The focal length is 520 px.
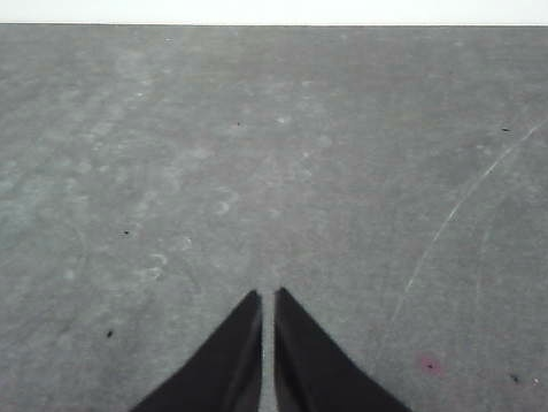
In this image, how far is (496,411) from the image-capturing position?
0.761 ft

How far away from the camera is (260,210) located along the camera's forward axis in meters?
0.355

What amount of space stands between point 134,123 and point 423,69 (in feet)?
1.012

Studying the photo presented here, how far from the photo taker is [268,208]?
0.356m

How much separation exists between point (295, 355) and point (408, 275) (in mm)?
222

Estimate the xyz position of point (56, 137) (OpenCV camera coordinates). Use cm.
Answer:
(-18.8, -5.9, 44.6)

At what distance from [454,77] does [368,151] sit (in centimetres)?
18.4

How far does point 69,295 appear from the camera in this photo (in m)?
0.292

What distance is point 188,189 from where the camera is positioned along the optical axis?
376mm

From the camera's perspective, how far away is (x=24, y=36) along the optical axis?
0.679 metres

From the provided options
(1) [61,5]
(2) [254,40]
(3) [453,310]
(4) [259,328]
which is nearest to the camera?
(4) [259,328]

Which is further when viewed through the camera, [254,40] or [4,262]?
[254,40]

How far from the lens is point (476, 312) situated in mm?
278

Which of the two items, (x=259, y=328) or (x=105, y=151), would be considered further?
(x=105, y=151)

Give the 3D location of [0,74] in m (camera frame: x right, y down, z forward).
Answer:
(-0.305, -0.147, 0.569)

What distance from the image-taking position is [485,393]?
0.239m

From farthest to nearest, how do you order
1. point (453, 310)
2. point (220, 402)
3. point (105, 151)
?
point (105, 151) → point (453, 310) → point (220, 402)

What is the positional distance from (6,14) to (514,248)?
714mm

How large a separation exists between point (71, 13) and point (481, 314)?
0.661 meters

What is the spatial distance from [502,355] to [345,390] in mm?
207

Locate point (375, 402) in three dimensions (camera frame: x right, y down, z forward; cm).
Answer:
(1.5, 2.8, 7.7)

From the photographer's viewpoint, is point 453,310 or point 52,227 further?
point 52,227

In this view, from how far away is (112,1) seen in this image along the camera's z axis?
68.8 cm
